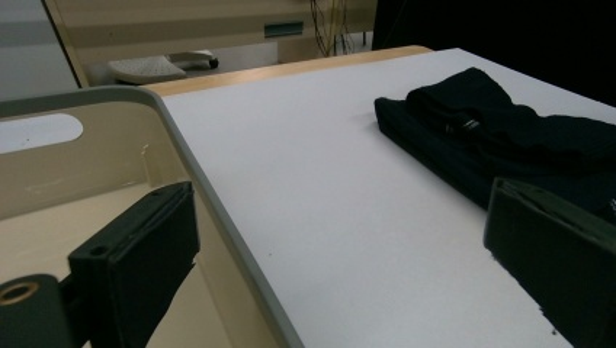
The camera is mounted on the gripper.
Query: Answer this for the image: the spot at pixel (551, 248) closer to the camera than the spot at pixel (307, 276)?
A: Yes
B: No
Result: A
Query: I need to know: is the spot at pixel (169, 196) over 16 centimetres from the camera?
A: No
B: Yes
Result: A
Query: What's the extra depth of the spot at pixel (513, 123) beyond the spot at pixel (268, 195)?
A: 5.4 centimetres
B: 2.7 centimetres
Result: A
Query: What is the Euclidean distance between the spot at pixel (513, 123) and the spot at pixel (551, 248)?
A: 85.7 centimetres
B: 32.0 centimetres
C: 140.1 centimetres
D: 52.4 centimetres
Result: B
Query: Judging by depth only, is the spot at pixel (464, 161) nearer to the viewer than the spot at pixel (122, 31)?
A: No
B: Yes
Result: B
